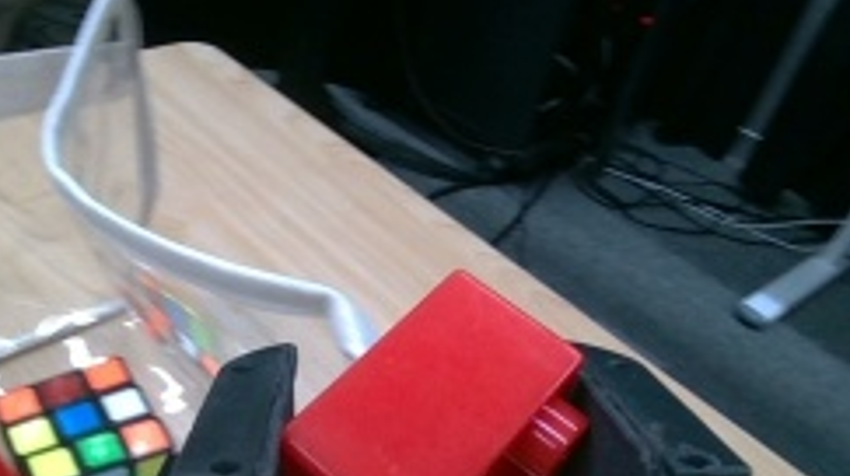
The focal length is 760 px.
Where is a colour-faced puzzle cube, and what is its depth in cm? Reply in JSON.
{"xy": [89, 442], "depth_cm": 29.8}
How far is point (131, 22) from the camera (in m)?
0.291
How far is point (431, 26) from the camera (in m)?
1.660
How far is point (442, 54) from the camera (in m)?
1.683
